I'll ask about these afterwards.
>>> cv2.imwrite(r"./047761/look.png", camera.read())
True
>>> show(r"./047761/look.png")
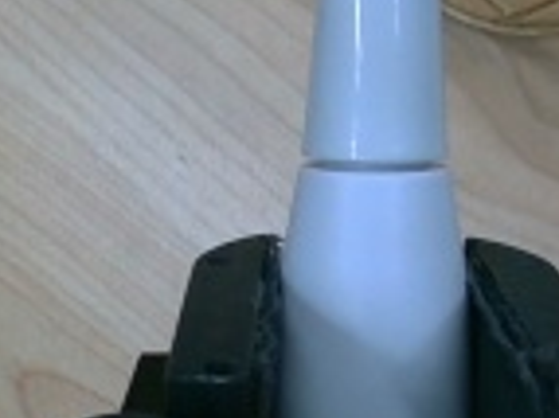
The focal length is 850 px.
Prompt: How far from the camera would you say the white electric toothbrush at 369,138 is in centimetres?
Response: 8.8 centimeters.

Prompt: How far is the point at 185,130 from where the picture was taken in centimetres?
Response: 19.9 centimeters.

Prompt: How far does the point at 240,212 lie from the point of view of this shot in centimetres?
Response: 19.0 centimeters.

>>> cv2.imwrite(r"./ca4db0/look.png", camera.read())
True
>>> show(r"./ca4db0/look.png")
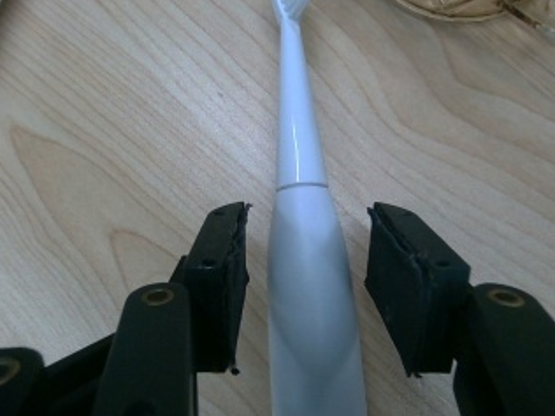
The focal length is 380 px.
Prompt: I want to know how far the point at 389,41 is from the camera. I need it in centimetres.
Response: 13.3 centimeters.

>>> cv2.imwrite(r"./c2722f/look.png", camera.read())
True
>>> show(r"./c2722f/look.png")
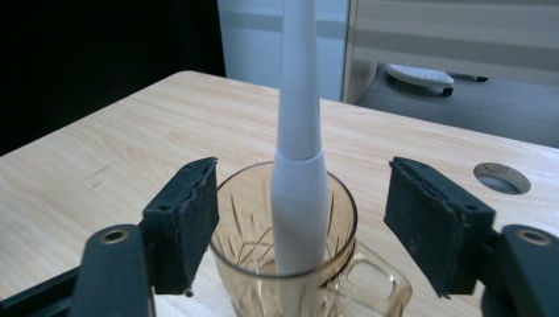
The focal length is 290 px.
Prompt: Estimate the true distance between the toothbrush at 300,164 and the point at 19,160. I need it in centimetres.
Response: 43.0 centimeters.

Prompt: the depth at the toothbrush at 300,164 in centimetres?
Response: 10.0 centimeters.

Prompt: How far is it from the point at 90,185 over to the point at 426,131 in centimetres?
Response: 41.1 centimeters.

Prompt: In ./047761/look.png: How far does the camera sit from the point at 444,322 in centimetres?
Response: 8.8 centimeters.

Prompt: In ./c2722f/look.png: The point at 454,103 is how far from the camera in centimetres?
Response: 152.1 centimeters.

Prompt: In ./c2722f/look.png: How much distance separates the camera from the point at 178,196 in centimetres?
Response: 7.4 centimeters.

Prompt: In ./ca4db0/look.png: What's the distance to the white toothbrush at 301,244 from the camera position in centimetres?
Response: 8.9 centimeters.

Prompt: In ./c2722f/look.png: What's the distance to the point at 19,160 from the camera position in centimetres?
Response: 36.4 centimeters.

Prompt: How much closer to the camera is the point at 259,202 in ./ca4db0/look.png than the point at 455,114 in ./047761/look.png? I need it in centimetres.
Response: 6.8 centimeters.

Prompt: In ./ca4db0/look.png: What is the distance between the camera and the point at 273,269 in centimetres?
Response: 9.2 centimeters.

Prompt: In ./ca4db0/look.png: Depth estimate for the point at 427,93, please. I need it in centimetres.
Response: 12.9 centimeters.

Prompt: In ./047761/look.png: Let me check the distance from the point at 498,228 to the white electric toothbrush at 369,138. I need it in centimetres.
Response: 10.2 centimeters.

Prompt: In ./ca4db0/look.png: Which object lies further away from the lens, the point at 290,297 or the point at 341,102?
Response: The point at 341,102.

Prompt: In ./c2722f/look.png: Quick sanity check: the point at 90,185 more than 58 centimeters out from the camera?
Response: No.

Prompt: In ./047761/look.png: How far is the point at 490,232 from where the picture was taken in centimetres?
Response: 18.2 centimeters.

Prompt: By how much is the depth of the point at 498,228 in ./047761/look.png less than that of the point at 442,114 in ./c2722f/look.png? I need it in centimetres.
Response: 126.7 centimeters.

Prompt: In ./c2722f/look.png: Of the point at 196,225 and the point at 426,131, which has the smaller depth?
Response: The point at 196,225.

